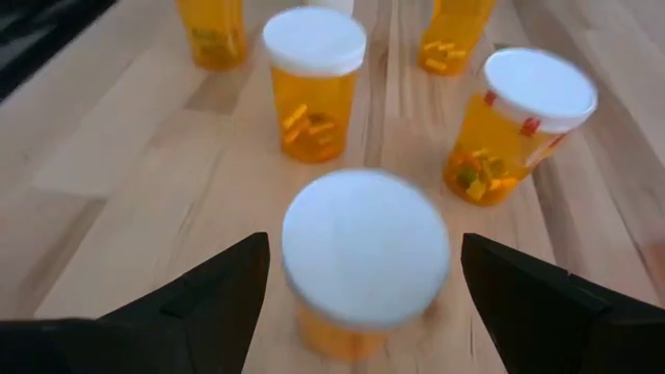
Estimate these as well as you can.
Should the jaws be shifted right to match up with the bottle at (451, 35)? Yes
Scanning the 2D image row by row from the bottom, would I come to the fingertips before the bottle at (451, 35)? Yes
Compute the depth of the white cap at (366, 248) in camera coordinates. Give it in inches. 3.4
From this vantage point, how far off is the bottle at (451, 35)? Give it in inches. 8.9
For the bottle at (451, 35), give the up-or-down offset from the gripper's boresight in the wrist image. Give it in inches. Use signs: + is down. -2.9
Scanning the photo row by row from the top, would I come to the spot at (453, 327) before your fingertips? No
